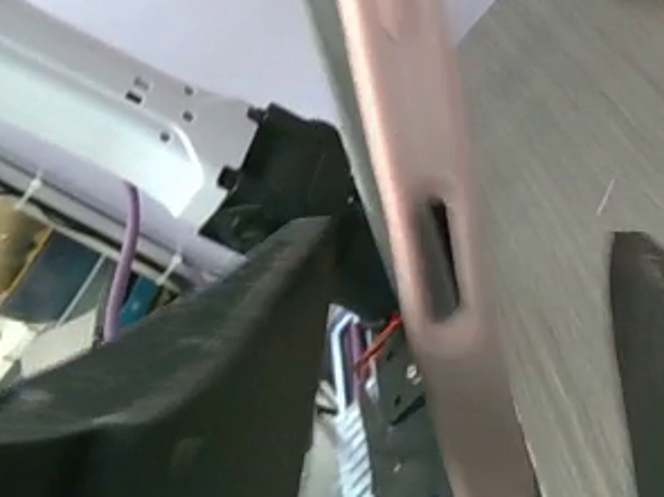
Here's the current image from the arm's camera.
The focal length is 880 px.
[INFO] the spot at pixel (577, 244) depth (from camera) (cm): 46.4
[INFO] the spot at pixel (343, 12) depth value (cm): 11.4
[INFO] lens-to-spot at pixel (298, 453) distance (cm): 13.5
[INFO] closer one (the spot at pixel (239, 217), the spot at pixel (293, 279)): spot at pixel (293, 279)
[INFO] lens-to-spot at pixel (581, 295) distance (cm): 44.1
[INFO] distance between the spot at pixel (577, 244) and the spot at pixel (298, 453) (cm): 35.7
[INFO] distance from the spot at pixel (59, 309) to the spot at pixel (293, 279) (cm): 85.4
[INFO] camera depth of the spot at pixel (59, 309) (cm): 93.9
